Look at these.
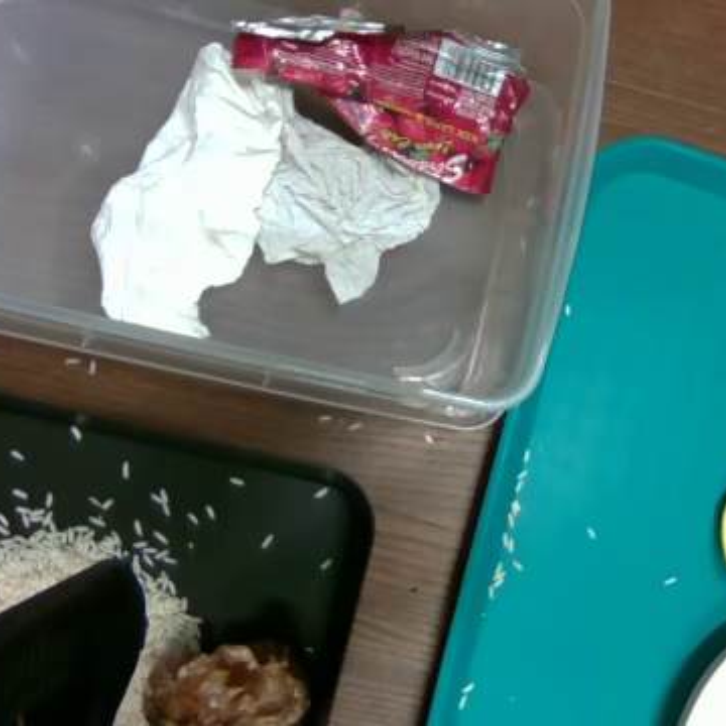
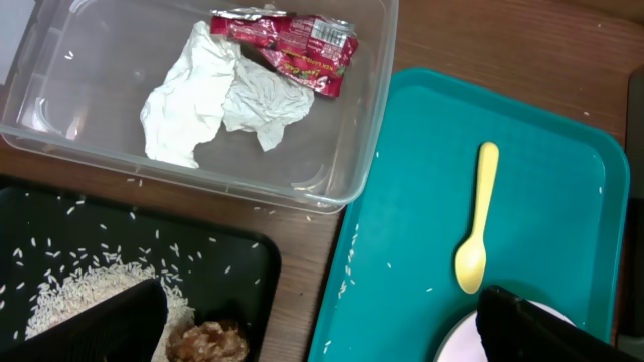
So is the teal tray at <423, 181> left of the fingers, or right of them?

right

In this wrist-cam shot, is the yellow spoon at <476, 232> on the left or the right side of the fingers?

right

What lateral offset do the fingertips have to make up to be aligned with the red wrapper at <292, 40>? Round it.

3 cm left

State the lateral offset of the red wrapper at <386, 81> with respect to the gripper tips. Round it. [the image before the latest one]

3 cm left

